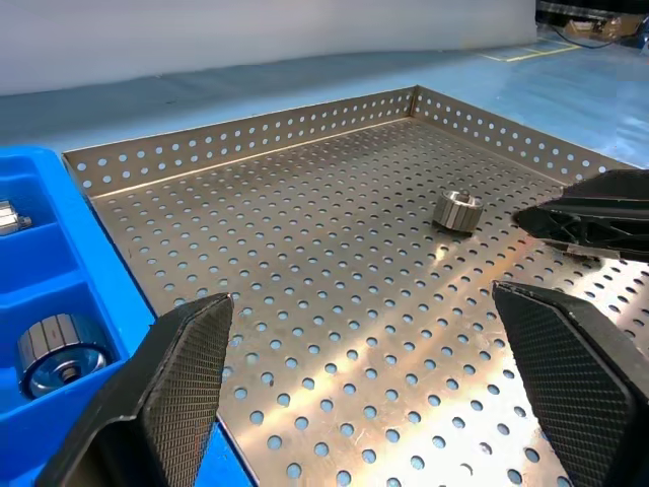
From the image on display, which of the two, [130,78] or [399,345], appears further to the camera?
[130,78]

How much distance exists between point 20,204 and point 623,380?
0.31m

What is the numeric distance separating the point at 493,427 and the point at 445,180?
9.91 inches

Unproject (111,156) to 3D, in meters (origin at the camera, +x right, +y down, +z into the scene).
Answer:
(-0.170, -0.071, 0.316)

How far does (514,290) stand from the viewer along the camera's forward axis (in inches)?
3.85

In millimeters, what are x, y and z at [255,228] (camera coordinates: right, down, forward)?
(-52, -13, 301)

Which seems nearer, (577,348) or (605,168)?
(577,348)

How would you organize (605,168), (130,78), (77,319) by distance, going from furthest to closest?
(130,78), (605,168), (77,319)

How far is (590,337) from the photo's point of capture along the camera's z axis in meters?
0.07

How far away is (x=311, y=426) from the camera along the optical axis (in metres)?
0.18

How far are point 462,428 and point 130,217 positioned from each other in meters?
0.26

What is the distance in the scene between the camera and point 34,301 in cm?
18.3

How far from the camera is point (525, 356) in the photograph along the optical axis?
0.300 feet

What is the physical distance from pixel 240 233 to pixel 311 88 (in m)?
0.37

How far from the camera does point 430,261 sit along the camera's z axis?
0.29 metres

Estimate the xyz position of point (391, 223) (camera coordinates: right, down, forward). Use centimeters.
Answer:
(5.3, -1.8, 32.2)

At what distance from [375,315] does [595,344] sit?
0.18 metres

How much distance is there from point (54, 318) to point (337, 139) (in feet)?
1.10

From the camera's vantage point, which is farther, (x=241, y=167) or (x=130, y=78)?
(x=130, y=78)

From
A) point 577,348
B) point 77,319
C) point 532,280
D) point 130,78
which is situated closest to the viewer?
point 577,348

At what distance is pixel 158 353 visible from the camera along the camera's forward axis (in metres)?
0.07

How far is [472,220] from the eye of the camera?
0.31m

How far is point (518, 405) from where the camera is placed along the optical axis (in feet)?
0.66
